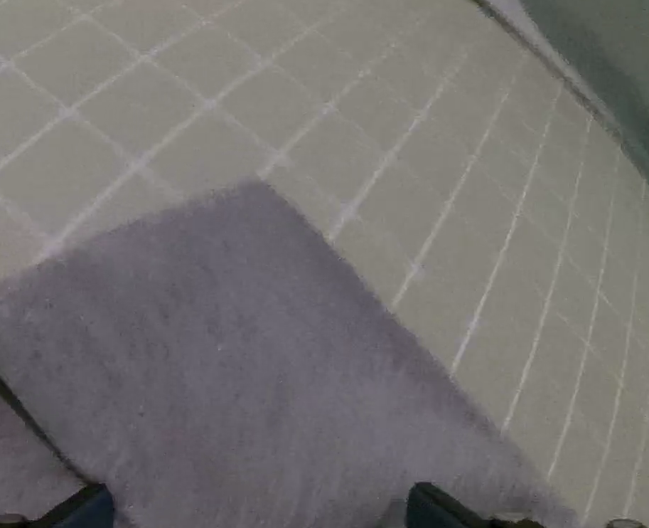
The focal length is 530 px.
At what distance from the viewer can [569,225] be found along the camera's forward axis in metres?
0.314

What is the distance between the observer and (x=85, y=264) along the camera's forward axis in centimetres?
16.0

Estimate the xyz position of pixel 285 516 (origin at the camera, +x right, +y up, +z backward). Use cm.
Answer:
(-1.1, -7.9, -15.0)

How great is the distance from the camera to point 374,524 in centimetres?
16.3

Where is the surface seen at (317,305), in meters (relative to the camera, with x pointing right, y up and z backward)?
(-0.003, -0.016, -0.196)

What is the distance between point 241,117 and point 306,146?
3.2cm

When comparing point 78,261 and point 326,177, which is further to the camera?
point 326,177

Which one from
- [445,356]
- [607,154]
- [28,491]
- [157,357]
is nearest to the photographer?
[28,491]

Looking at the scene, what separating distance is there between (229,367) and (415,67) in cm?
22.5

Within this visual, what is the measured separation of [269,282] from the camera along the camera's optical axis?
0.624 ft

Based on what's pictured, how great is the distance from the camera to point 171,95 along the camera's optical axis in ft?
0.696

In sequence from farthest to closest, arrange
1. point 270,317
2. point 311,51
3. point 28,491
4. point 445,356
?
point 311,51 > point 445,356 > point 270,317 > point 28,491

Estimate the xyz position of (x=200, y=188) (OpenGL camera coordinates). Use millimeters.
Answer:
(-47, 30, -199)

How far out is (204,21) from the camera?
24.1cm

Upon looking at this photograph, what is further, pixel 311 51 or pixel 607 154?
pixel 607 154

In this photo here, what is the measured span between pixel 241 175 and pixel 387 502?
13.7 cm

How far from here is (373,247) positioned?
8.90 inches

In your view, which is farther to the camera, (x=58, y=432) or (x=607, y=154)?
(x=607, y=154)

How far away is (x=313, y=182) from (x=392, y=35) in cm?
14.7

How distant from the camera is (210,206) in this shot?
19.5 centimetres

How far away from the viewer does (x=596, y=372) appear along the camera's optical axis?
0.889 feet

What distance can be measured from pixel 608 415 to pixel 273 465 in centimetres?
21.4

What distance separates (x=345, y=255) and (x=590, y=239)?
0.201 metres
